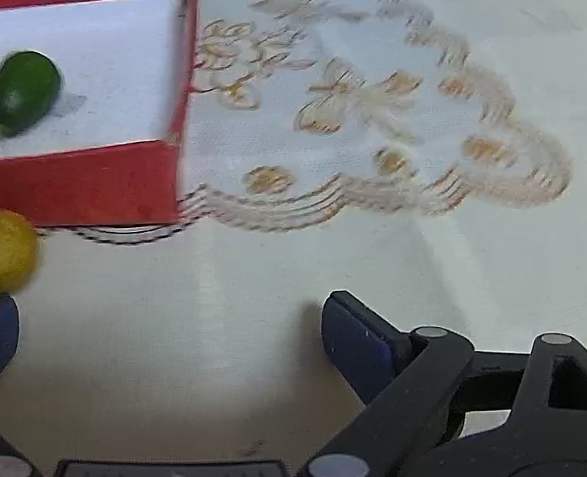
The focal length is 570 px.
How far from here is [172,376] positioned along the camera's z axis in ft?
0.501

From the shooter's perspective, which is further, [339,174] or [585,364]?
[339,174]

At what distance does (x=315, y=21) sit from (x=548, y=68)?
0.146 m

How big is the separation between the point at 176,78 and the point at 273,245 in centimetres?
11.6

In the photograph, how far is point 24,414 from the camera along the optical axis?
0.138 m

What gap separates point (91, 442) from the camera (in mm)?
134

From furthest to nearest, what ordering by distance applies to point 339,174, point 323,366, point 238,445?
point 339,174 > point 323,366 > point 238,445

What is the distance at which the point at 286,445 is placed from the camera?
140 millimetres

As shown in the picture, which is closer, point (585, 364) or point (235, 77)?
point (585, 364)

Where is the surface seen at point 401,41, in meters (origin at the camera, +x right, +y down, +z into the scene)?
(0.066, -0.111, 0.316)

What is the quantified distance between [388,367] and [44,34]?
293 millimetres

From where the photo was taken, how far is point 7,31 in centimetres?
30.2

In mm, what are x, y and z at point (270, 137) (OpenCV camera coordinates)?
(-9, -42, 239)

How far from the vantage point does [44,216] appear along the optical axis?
186mm

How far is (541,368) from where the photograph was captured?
0.085m

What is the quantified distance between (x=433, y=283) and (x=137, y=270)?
96 millimetres

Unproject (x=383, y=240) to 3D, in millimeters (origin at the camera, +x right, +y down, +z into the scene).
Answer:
(31, 1, 198)

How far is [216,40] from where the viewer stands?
1.022ft

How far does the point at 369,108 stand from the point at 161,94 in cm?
9.7

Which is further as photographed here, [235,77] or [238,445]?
[235,77]

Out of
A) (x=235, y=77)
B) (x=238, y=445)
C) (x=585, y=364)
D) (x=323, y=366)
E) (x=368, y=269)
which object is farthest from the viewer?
(x=235, y=77)

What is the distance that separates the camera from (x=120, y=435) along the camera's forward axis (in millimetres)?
137

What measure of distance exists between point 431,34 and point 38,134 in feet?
0.760
